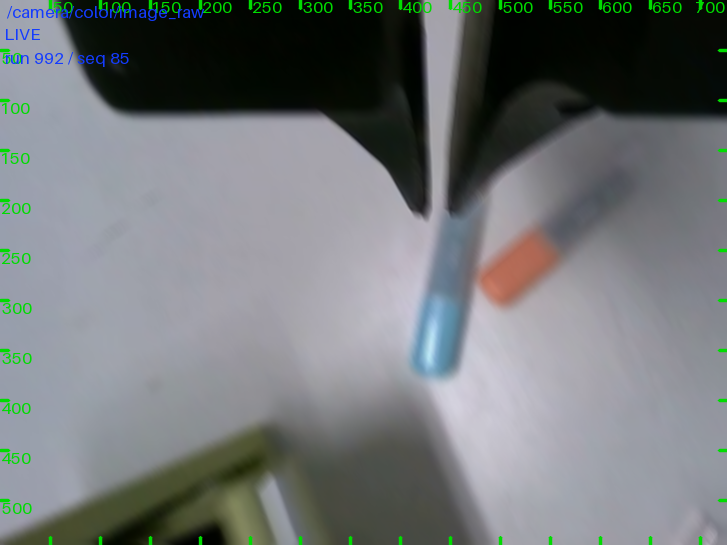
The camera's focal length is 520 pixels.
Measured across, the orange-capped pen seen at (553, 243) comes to 0.024 m.
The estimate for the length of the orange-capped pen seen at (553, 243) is 0.103 m.
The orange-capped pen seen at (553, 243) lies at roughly 0.281 m from the camera.
